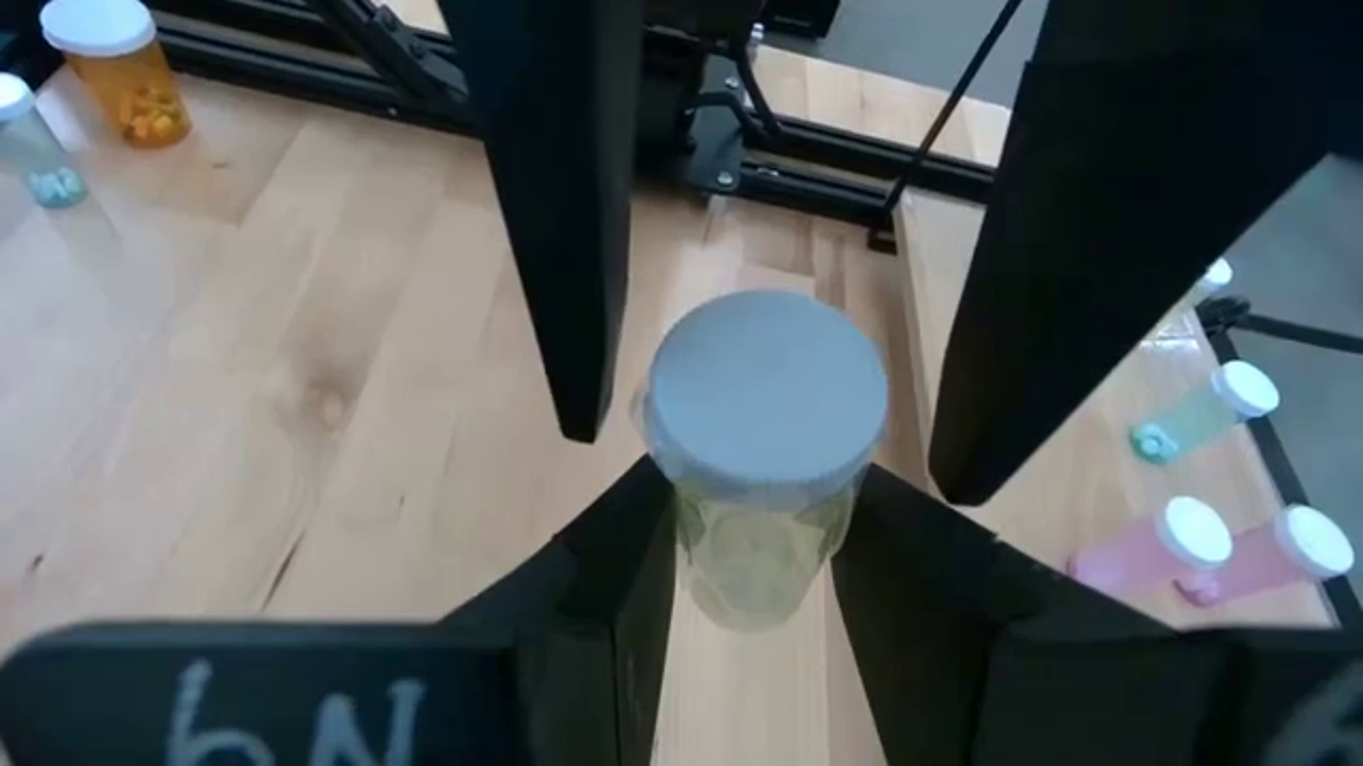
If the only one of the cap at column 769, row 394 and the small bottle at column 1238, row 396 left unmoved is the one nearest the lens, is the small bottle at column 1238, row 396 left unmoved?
No.
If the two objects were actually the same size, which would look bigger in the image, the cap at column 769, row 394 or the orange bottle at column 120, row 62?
The cap.
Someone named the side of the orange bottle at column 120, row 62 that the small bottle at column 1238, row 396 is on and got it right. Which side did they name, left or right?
Right.
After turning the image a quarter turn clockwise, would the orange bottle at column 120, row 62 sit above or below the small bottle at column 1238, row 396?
Above.
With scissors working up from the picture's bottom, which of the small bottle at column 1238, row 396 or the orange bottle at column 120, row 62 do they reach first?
The small bottle.
